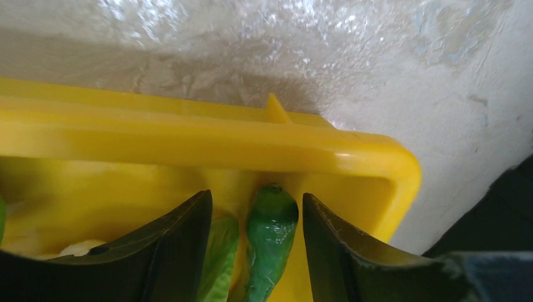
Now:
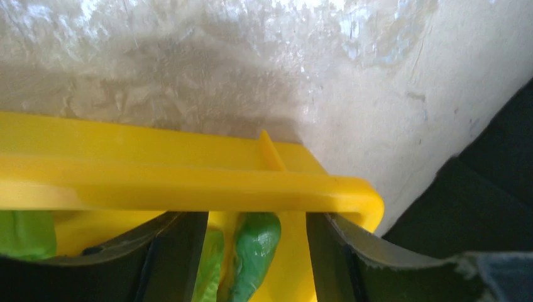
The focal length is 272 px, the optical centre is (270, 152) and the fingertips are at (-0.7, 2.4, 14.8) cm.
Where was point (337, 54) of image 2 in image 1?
[403, 49]
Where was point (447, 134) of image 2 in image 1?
[506, 144]
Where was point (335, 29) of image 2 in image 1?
[406, 22]
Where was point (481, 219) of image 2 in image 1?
out of view
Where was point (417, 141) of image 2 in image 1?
[474, 148]
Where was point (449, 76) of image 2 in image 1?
[515, 79]
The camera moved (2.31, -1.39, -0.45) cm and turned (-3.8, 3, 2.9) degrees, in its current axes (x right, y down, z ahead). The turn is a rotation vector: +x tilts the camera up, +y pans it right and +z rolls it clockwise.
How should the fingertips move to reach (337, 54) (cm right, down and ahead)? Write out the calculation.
Same point in image 1: (403, 49)
Lens distortion: small
With the camera's turn undone = (403, 49) rotated by (3.8, -3, -2.9) degrees = (383, 24)
Shift in x = 383 - 337 = 46 px
Pixels from centre = 383 - 270 = 113 px
Depth = (focal length · move right - pixels from centre · move ahead) / shift = (272 · 2.31 - 113 · (-0.45)) / 46 = (628.32 - (-50.85)) / 46 = 679.17 / 46 = 14.8 cm
Right of the camera = (x - centre x) · depth / focal length = (337 - 270) · 14.8 / 272 = 3.6 cm
Down from the camera = (y - centre y) · depth / focal length = (54 - 152) · 14.8 / 272 = -5.3 cm
Offset = (right, down, depth) - fingertips = (3.6, -5.3, 14.8) - (-0.7, 2.4, 14.8) = (4.3, -7.7, 0.0) cm
Between the fingers? no
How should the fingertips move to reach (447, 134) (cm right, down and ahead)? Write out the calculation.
Same point in image 1: (506, 144)
Lens distortion: small
With the camera's turn undone = (506, 144) rotated by (3.8, -3, -2.9) degrees = (482, 115)
Shift in x = 482 - 447 = 35 px
Pixels from centre = 482 - 270 = 212 px
Depth = (focal length · move right - pixels from centre · move ahead) / shift = (272 · 2.31 - 212 · (-0.45)) / 35 = (628.32 - (-95.4)) / 35 = 723.72 / 35 = 20.7 cm
Right of the camera ≈ 13.7 cm
Down from the camera ≈ -1.3 cm
Offset = (right, down, depth) - fingertips = (13.7, -1.3, 20.7) - (-0.7, 2.4, 14.8) = (14.4, -3.7, 5.9) cm
Between the fingers? no
